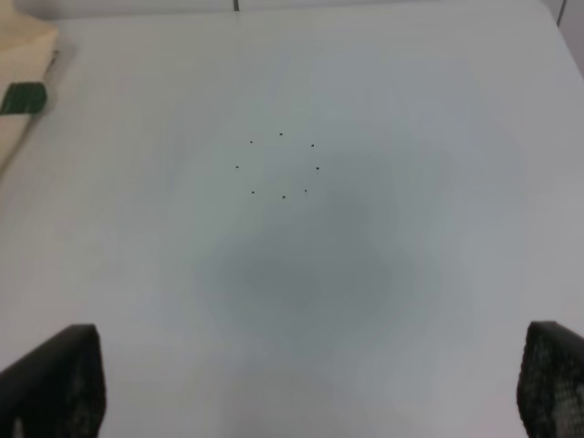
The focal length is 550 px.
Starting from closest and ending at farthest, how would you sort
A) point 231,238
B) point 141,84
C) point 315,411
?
point 315,411 → point 231,238 → point 141,84

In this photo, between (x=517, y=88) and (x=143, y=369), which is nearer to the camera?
(x=143, y=369)

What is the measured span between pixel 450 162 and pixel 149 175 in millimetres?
283

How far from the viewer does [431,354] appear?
0.391 meters

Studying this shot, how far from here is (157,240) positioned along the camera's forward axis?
0.476 metres

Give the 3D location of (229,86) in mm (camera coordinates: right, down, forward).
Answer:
(-72, -149, 621)

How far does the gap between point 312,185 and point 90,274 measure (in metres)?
0.204

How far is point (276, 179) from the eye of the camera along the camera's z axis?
515mm

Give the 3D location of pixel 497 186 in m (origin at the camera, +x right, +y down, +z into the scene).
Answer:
(0.179, -0.029, 0.493)

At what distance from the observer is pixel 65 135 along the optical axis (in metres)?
0.578

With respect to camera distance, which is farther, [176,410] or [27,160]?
[27,160]

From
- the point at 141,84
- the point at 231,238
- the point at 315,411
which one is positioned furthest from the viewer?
the point at 141,84

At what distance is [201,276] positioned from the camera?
447mm

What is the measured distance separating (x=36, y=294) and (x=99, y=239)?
6.6cm

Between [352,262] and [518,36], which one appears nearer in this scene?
[352,262]

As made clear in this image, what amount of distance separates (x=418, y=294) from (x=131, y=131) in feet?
1.106

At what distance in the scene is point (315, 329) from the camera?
40.8cm

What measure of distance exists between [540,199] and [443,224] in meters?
0.090

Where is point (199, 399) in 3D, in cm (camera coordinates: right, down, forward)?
(-6.4, 12.2, 37.9)

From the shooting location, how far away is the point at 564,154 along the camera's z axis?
51.6cm

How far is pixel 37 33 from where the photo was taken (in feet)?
2.223

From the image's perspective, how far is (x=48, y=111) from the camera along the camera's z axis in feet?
1.995

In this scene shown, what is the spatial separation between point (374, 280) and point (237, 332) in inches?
4.44
